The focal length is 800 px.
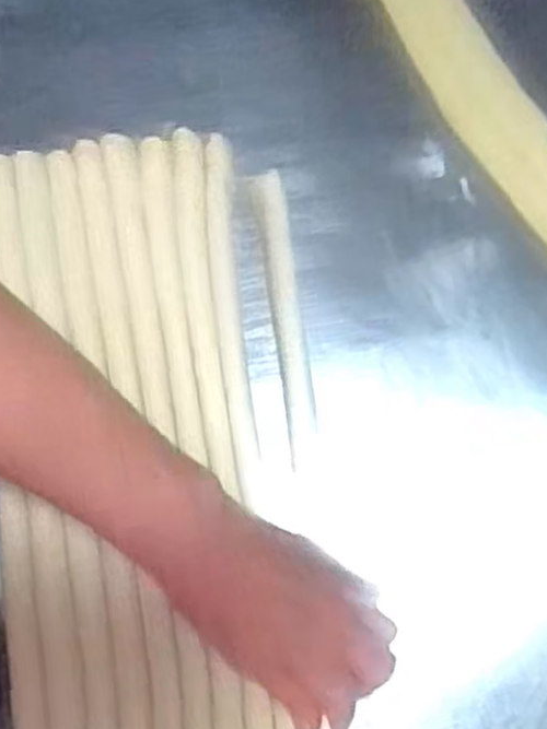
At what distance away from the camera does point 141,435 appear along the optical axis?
0.35m

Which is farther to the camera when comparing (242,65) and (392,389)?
(242,65)

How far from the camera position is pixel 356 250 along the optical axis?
20.03 inches

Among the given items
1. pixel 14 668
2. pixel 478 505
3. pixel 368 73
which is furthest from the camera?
pixel 368 73

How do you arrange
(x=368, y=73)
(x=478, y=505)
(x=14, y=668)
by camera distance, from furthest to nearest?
1. (x=368, y=73)
2. (x=478, y=505)
3. (x=14, y=668)

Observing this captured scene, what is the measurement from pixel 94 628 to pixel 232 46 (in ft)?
1.27

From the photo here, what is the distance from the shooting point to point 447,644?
1.493ft

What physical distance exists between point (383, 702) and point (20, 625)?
0.20 meters

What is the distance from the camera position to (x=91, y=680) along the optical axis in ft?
1.38

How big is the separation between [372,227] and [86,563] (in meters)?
0.27

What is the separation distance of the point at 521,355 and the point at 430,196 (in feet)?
0.39

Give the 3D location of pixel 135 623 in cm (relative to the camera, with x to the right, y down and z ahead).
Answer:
(-7.3, 13.8, 42.2)

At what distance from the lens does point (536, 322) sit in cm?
49.9

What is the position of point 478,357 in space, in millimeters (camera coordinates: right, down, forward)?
(128, -4, 494)

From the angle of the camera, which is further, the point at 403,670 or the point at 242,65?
the point at 242,65

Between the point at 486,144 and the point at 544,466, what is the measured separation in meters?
0.21

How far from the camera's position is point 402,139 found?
0.53 m

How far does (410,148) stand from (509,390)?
173mm

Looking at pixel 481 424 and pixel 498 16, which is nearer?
pixel 481 424

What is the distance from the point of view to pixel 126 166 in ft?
1.67

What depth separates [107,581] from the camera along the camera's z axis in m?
0.42

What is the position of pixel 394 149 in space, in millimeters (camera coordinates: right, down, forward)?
(80, -142, 528)

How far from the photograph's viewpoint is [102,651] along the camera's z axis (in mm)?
422
